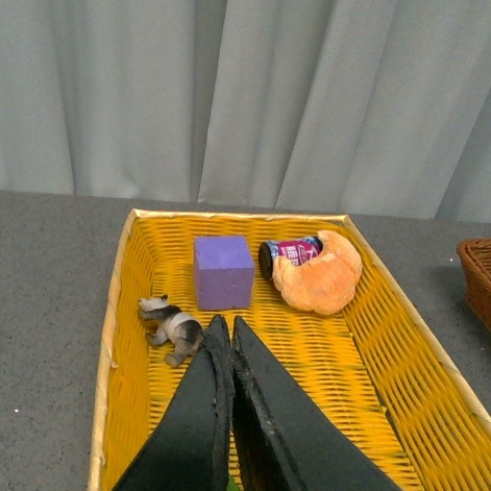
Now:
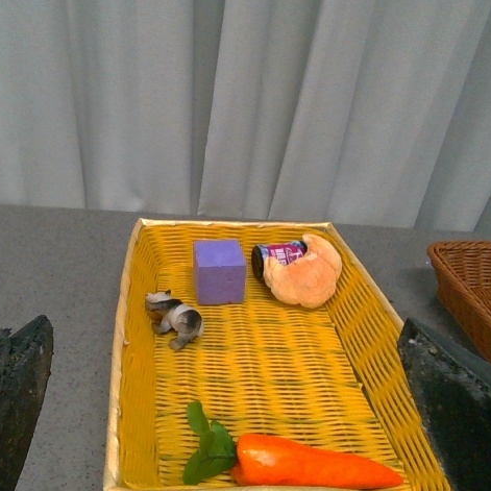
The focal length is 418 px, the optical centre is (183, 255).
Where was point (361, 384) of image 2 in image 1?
[385, 408]
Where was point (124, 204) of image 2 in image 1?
[117, 191]
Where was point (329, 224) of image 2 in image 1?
[346, 217]
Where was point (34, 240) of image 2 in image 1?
[16, 231]
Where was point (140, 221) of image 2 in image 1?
[133, 212]
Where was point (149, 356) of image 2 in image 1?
[142, 374]
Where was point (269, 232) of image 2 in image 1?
[278, 226]
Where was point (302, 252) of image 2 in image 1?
[317, 251]
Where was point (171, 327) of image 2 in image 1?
[167, 339]
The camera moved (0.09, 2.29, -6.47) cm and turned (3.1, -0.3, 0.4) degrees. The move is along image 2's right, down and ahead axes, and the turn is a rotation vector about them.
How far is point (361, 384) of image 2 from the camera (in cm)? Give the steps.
Match in image 1: (385, 408)
Lens distortion: small
Corrected for the turn = (385, 408) rotated by (-3.1, 0.3, -0.4) degrees = (393, 433)
Parallax in y = 433 − 384 = 49 px
Pixels from centre = 433 − 255 = 178 px
Depth = (focal length × move down − pixels from centre × move ahead) / parallax = (418 × 2.29 − 178 × (-6.47)) / 49 = (957.22 − (-1151.66)) / 49 = 2108.88 / 49 = 43.0 cm
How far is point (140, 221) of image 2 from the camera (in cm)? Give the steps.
Match in image 1: (133, 212)
Lens distortion: small
Corrected for the turn = (133, 212) rotated by (-3.1, 0.3, -0.4) degrees = (135, 235)
Parallax in y = 235 − 221 = 14 px
Pixels from centre = 235 − 255 = -20 px
Depth = (focal length × move down − pixels from centre × move ahead) / parallax = (418 × 2.29 − (-20) × (-6.47)) / 14 = (957.22 − 129.4) / 14 = 827.82 / 14 = 59.1 cm
